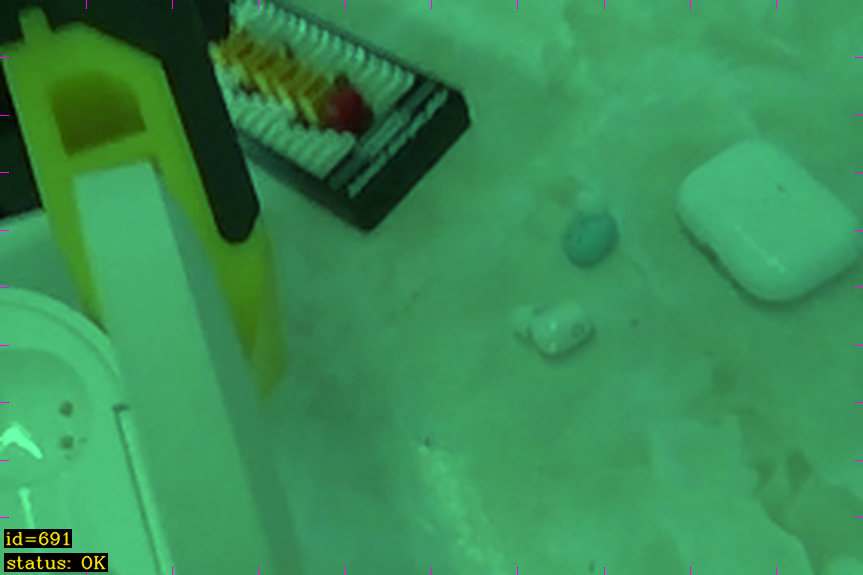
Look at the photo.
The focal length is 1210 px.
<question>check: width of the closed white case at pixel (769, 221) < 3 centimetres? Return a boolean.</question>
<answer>False</answer>
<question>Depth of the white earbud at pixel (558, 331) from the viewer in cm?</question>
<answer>41.3</answer>
